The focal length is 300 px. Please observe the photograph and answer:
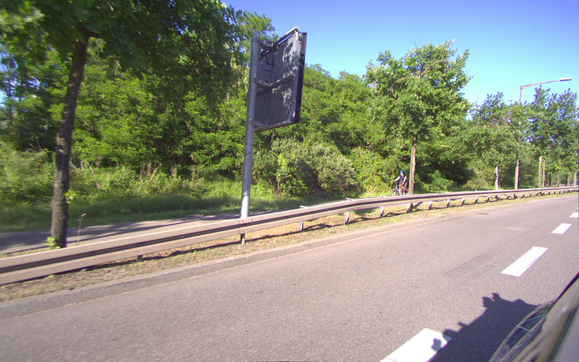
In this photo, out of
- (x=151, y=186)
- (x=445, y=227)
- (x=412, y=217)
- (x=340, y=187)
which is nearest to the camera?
(x=445, y=227)

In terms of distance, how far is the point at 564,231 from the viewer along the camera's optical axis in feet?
28.8

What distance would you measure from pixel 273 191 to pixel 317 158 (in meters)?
3.02

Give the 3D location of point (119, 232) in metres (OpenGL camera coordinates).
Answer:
(-3.79, -1.20, -6.83)

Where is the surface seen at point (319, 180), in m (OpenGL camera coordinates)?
(1.94, -0.15, -16.99)

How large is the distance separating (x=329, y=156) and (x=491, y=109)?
12527 millimetres

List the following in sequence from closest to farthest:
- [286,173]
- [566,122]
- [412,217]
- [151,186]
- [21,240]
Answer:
1. [21,240]
2. [412,217]
3. [151,186]
4. [286,173]
5. [566,122]

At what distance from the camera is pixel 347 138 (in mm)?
25521

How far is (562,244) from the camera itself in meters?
7.02

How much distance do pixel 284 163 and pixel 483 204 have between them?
426 inches

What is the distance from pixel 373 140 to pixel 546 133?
18.2 meters

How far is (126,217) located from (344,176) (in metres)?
12.0

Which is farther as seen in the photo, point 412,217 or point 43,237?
point 412,217

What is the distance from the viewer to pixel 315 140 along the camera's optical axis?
18.6 meters

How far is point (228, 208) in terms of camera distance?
35.2 ft

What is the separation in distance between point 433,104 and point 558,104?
24419 millimetres

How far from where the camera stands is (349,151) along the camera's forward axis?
27.1 meters

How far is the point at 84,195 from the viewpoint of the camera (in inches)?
452

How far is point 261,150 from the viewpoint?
52.6ft

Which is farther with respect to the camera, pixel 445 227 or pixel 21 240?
pixel 445 227

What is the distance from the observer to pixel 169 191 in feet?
46.1

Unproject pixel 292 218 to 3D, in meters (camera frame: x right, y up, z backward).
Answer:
(0.16, -0.92, -6.94)

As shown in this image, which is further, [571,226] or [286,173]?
[286,173]
